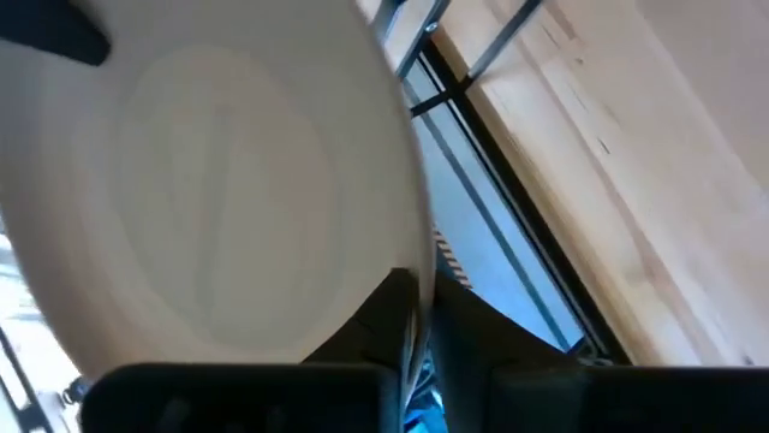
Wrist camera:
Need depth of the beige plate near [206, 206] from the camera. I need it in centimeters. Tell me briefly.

About 14.9 centimeters.

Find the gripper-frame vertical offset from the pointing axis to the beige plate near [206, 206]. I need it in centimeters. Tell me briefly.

0.9 centimeters up in the wrist view.

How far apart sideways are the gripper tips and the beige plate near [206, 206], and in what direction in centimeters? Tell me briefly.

Maybe 8.0 centimeters to the left.

